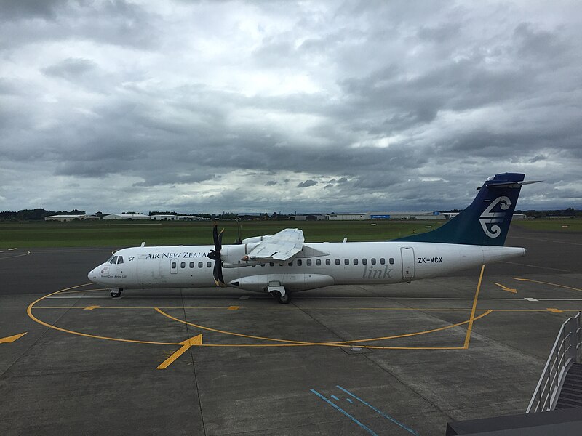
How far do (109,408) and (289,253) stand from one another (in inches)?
423

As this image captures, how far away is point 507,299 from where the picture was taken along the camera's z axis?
72.1ft

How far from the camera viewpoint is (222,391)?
10711mm

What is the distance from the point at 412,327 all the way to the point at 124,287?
17.7 metres

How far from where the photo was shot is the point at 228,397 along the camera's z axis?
10.3 m

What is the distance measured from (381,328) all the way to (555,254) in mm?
36412

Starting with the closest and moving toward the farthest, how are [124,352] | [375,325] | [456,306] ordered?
[124,352], [375,325], [456,306]

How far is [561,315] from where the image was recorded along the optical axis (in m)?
18.3

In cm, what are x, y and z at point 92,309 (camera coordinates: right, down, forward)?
(-1139, 523, 2072)

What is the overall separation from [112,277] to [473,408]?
21.1 meters

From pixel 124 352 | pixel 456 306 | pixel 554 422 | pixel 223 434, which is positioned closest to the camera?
pixel 554 422

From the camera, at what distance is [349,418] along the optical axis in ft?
30.0

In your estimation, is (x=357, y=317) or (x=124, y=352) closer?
(x=124, y=352)

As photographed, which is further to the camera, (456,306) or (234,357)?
(456,306)

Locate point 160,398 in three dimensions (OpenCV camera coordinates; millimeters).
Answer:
(-3732, 5167, 10344)

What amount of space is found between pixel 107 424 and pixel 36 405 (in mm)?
2565

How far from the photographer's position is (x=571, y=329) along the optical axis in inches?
381

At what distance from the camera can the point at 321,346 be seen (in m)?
14.2

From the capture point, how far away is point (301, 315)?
19.1 metres

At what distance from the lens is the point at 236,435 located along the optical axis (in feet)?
28.0

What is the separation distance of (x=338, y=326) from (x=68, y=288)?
2061 cm

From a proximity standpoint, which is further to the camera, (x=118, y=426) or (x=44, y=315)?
(x=44, y=315)

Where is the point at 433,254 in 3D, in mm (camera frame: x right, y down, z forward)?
(8584, 2217, 21844)
